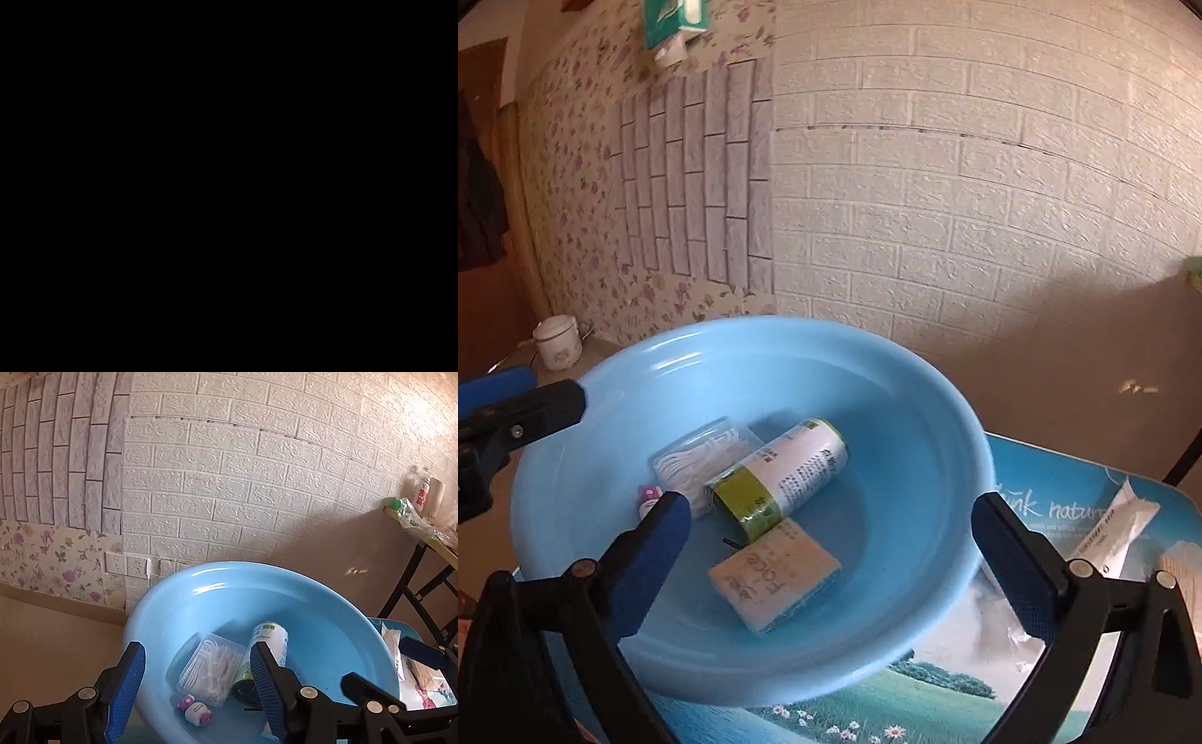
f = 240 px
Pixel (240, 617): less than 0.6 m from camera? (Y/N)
Y
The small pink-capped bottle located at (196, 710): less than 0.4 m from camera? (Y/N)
Y
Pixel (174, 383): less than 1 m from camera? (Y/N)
Y
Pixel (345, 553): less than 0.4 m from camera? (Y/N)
N
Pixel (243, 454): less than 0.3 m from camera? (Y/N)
N
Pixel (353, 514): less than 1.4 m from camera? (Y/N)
Y
